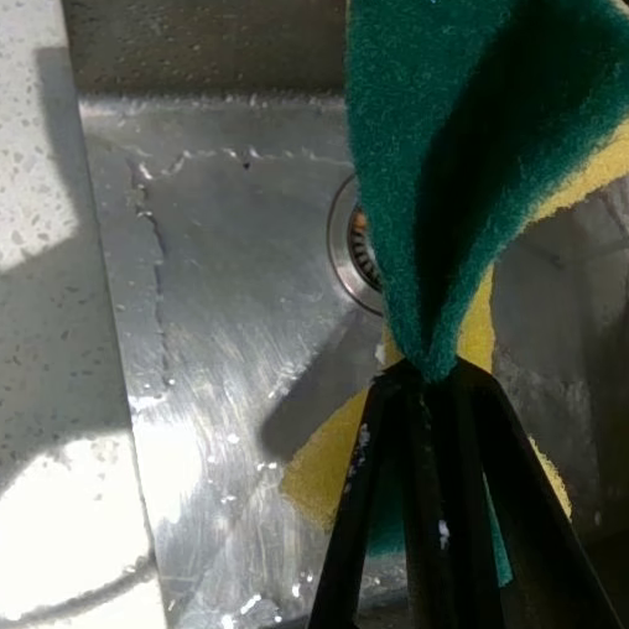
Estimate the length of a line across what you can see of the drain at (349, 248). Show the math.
Physical span ≈ 8.6 cm
Endpoints: (336, 194), (365, 307)
Span in pixels = sqrt((365 - 336)^2 + (307 - 194)^2) = 117 px
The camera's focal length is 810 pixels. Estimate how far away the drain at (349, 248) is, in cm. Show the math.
Distance from the camera = focal length * physical span / span in pixels = 810 * 8.6 / 117 = 59.5 cm
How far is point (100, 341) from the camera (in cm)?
31.5
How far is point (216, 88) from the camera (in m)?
0.54
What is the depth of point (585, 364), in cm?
71.3
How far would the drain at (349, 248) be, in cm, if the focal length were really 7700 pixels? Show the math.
Distance from the camera = focal length * physical span / span in pixels = 7700 * 8.6 / 117 = 566.0 cm
